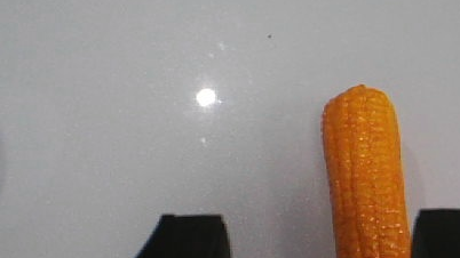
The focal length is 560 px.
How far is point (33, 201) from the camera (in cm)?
35.0
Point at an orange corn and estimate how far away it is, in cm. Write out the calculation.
Location: (366, 211)
Edge pixels: (332, 220), (407, 212)
Size in the image = √((407 - 332)² + (220 - 212)²) = 75 px
True size ≈ 3.9 cm
Depth = focal length · true size / size in the image = 560 · 3.9 / 75 = 29.1 cm
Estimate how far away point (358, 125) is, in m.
0.304
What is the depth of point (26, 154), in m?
0.366
